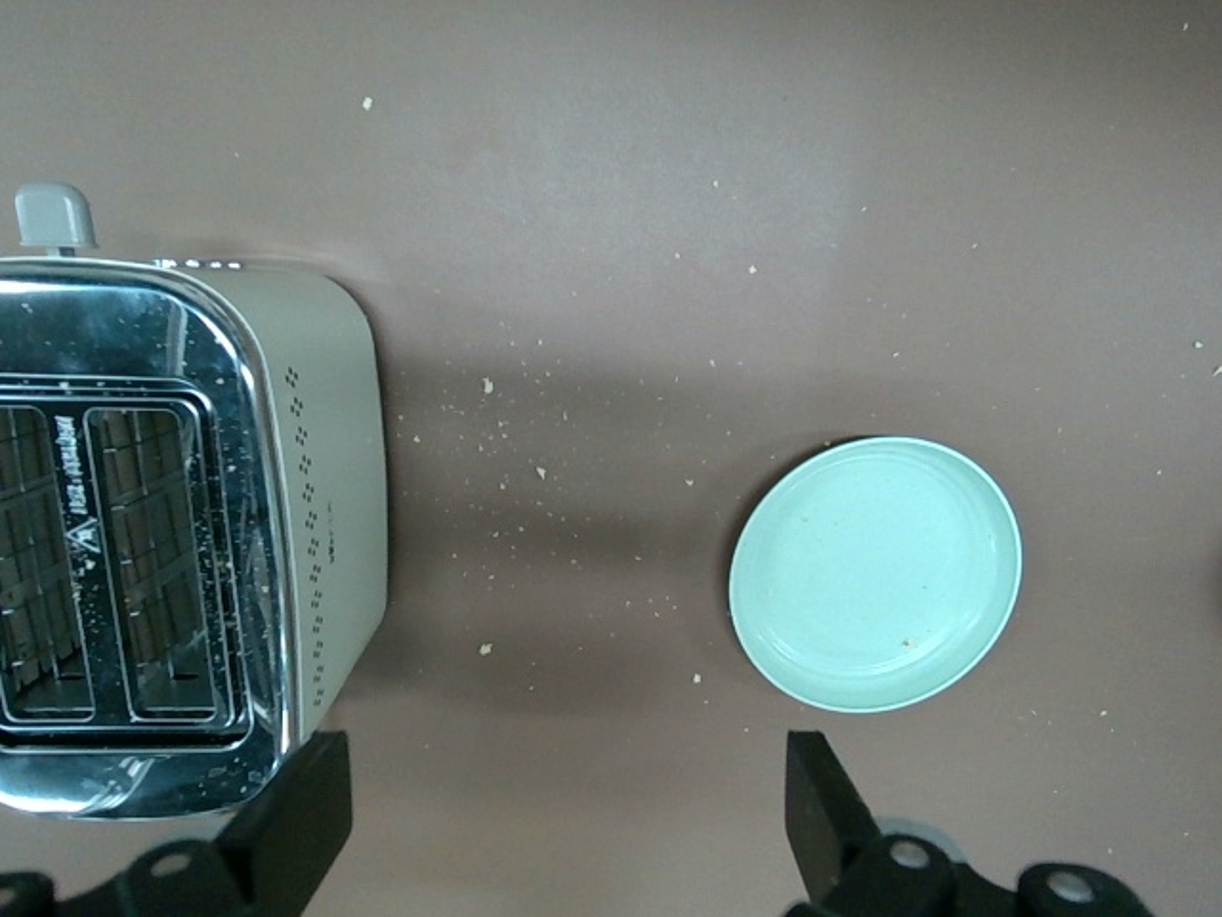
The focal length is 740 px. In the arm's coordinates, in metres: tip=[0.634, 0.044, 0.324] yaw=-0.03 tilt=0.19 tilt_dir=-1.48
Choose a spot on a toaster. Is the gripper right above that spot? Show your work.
Toaster: pixel (193, 457)
Where the gripper would land: (587, 423)
Gap right in the image ≈ -0.153 m
Gap up in the image ≈ 0.031 m (measured in the arm's xy plane; from this camera angle, the point appears below the landing spot)
Image right, in the arm's axes = (cos(yaw), sin(yaw)) = (cos(-0.03), sin(-0.03)) = (1.000, -0.030)
Image up, in the arm's axes = (-sin(yaw), cos(yaw)) = (0.030, 1.000)
Move = gap right × image right + gap up × image up = -0.153 × (1.000, -0.030) + 0.031 × (0.030, 1.000) = (-0.152, 0.036) m
New position = tip + move = (0.634, 0.044) + (-0.152, 0.036) = (0.482, 0.080) m
Distance to move = √((-0.152)² + 0.036²) = 0.156 m
Lined up (within 0.02 m)? 0.156 ≥ 0.02, so no
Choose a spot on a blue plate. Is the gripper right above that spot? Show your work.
Blue plate: pixel (875, 572)
Where the gripper would land: (587, 423)
Gap right in the image ≈ 0.195 m
Gap up in the image ≈ -0.110 m
Image right, in the arm's axes = (cos(yaw), sin(yaw)) = (cos(-0.03), sin(-0.03)) = (1.000, -0.030)
Image up, in the arm's axes = (-sin(yaw), cos(yaw)) = (0.030, 1.000)
Move = gap right × image right + gap up × image up = 0.195 × (1.000, -0.030) + (-0.110) × (0.030, 1.000) = (0.192, -0.116) m
New position = tip + move = (0.634, 0.044) + (0.192, -0.116) = (0.826, -0.072) m
Distance to move = √(0.192² + (-0.116)²) = 0.224 m
Lined up (within 0.02 m)? 0.224 ≥ 0.02, so no
